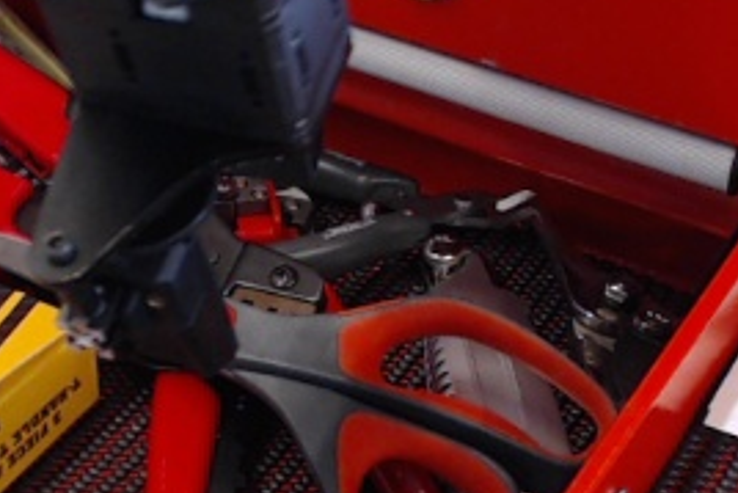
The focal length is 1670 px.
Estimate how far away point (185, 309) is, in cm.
31.0
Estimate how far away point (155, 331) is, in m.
0.317
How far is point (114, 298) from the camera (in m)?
0.308
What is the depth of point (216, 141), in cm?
30.0
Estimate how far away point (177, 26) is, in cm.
27.7
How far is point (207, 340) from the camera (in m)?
0.328
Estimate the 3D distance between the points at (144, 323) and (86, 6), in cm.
6.2
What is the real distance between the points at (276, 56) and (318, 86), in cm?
1.5
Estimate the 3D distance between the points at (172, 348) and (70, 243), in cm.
3.6
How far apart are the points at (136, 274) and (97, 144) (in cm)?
2.4
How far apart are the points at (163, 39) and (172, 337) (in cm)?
6.0
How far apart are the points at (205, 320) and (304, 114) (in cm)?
5.1
